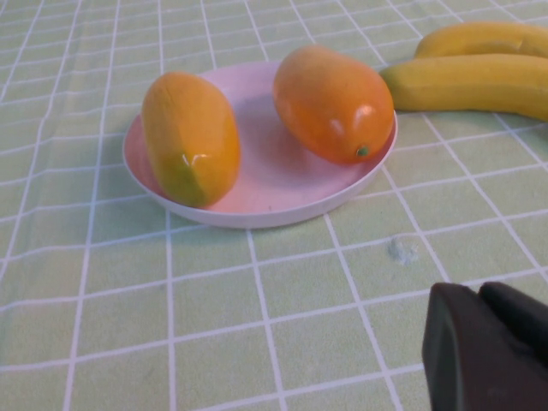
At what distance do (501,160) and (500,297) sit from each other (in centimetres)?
28.1

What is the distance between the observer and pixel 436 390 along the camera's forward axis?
0.10 m

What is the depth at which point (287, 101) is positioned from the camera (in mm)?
359

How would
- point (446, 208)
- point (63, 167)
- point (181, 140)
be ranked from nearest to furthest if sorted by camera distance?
1. point (181, 140)
2. point (446, 208)
3. point (63, 167)

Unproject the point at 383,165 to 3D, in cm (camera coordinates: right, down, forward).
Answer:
(7.9, -3.3, 36.3)

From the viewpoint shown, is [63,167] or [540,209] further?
[63,167]

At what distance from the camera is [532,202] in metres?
0.32

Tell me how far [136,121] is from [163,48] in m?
0.18

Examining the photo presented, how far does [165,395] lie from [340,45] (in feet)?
1.25

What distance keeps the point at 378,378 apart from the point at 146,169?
20.9 centimetres

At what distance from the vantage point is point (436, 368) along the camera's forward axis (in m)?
0.10

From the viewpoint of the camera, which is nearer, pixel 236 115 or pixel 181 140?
pixel 181 140

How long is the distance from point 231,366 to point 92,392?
0.07m

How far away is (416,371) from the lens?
245 millimetres

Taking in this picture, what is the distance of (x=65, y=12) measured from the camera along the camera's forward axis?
64.5cm

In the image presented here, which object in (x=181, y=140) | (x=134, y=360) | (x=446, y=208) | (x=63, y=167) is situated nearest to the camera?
(x=134, y=360)

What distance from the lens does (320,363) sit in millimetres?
253

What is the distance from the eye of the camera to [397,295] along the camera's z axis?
10.96 inches

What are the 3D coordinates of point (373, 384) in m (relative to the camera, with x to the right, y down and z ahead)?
(0.048, 0.080, 0.242)

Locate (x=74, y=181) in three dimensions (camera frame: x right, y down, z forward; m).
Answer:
(-0.144, -0.022, 0.382)

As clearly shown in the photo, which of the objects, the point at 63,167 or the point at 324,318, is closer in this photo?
the point at 324,318

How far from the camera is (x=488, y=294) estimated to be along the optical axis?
0.10 meters
